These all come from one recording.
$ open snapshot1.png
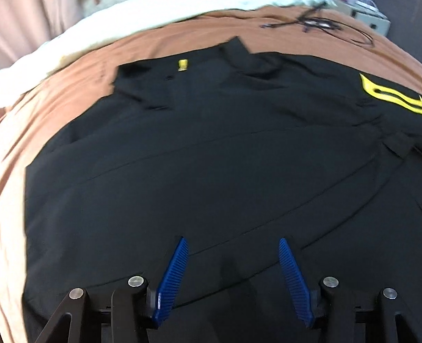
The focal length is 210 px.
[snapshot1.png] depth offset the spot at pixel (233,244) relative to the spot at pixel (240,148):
-0.05 m
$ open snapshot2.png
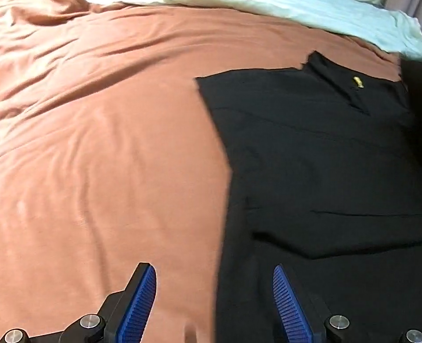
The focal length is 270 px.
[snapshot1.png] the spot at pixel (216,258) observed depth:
0.16 m
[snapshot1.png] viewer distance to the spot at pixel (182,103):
0.27 m
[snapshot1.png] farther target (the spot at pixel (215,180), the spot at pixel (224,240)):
the spot at pixel (215,180)
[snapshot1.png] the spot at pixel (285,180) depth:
0.18 m
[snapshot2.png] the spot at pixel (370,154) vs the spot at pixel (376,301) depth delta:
0.13 m
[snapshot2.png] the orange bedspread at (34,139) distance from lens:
0.27 m
